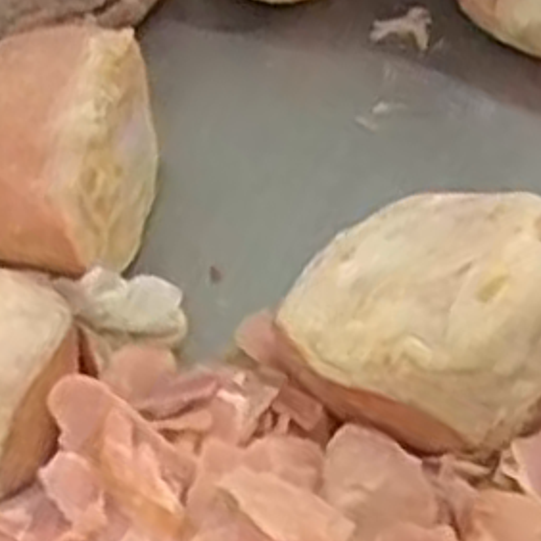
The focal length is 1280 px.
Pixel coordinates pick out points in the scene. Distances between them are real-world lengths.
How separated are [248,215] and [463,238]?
178mm

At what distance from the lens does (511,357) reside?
55.5 centimetres

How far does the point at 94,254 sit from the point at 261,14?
22.4cm

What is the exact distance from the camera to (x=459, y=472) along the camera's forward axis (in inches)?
22.50

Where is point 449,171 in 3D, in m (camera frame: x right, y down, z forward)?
(0.100, -0.055, 0.709)

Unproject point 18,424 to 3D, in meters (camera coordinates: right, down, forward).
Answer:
(-0.114, 0.070, 0.601)

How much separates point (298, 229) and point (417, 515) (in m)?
0.22

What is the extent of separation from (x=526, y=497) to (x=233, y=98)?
32.6cm

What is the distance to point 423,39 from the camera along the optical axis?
773 millimetres

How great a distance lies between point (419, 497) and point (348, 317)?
8.5 centimetres

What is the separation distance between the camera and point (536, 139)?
28.09 inches

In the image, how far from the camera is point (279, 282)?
2.295ft

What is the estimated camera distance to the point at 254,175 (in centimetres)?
74.4

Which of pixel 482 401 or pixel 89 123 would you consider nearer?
pixel 482 401

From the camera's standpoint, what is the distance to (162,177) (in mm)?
745

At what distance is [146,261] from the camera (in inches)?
28.48

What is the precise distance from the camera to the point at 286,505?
1.793 ft

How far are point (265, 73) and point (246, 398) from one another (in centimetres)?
24.8

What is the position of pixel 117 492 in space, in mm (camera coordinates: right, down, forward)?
(-65, 96, 572)
